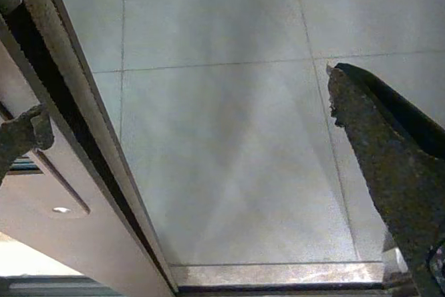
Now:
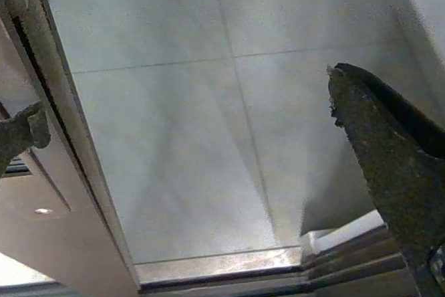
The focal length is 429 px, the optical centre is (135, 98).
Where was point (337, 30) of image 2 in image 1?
[430, 34]
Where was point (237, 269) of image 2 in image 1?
[313, 280]
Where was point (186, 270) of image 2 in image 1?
[257, 276]
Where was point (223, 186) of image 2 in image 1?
[300, 192]
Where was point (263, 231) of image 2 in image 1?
[342, 242]
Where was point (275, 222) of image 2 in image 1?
[356, 234]
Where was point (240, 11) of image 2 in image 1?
[322, 11]
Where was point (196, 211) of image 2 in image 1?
[270, 216]
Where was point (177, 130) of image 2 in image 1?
[252, 132]
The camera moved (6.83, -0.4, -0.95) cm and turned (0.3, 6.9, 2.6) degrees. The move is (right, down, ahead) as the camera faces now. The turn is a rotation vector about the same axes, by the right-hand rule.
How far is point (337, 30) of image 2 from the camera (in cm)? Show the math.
In image 1: (430, 34)
Lens distortion: too large to triangulate
Depth by eye ≈ 138.4 cm
